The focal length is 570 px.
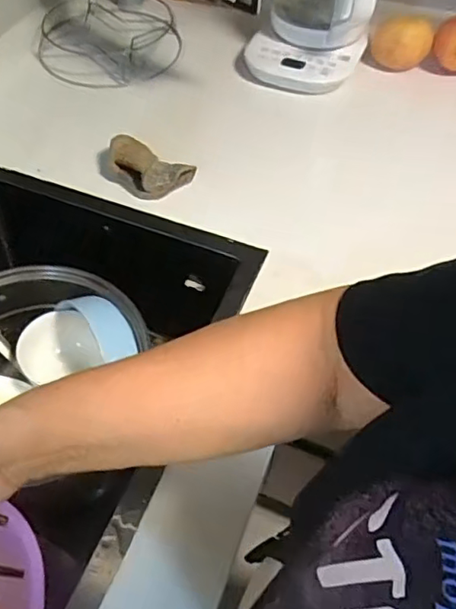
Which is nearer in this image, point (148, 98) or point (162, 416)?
point (162, 416)

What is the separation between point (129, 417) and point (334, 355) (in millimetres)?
121

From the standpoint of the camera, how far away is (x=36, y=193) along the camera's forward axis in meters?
0.682

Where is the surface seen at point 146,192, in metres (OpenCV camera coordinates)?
(-0.103, -0.140, 0.693)

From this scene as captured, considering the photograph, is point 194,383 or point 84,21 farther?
point 84,21

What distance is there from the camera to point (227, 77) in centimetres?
86.2

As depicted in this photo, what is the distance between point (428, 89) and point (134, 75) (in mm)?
456

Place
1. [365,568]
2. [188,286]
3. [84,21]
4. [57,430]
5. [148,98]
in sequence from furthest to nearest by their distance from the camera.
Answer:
[84,21], [148,98], [188,286], [57,430], [365,568]

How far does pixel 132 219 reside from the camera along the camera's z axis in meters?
0.671

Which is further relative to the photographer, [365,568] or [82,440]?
[82,440]

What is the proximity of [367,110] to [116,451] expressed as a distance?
0.743m

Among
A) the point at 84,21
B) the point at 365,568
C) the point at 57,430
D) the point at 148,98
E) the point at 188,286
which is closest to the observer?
the point at 365,568

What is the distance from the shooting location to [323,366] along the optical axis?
332mm

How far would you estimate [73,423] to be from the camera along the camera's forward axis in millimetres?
305

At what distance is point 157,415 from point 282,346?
0.081 m

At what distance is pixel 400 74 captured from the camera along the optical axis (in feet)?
3.014

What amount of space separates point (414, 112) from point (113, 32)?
1.651ft

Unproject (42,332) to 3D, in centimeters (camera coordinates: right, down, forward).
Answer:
(-22.5, 3.3, 66.0)

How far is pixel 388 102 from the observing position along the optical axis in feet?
2.966

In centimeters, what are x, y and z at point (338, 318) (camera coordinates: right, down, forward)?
(6.3, 0.8, 34.5)

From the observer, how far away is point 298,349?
33.1 cm

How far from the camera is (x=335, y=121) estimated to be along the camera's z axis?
87.8 centimetres

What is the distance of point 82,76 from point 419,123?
52.4cm
